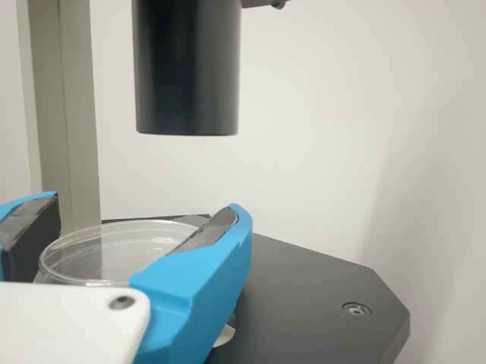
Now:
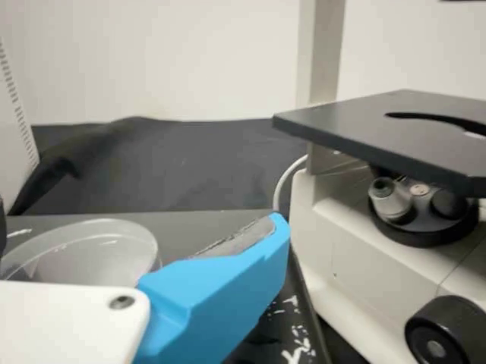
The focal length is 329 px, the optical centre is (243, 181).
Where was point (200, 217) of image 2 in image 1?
out of view
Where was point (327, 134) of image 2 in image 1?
out of view
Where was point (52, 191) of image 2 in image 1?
out of view
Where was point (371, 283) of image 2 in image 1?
out of view
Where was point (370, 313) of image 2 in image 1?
out of view
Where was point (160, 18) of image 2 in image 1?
out of view
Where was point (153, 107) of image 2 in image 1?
out of view
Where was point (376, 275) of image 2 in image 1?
out of view
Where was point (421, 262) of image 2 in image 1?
out of view
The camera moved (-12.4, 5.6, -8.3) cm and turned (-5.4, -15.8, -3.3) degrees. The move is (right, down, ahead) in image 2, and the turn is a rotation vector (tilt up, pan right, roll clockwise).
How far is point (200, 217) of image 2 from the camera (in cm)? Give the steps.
Match in image 1: out of view, so can't triangulate
Estimated depth ≈ 23.0 cm
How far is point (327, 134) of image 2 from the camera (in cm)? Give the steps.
Match in image 1: out of view, so can't triangulate
Estimated depth ≈ 21.2 cm
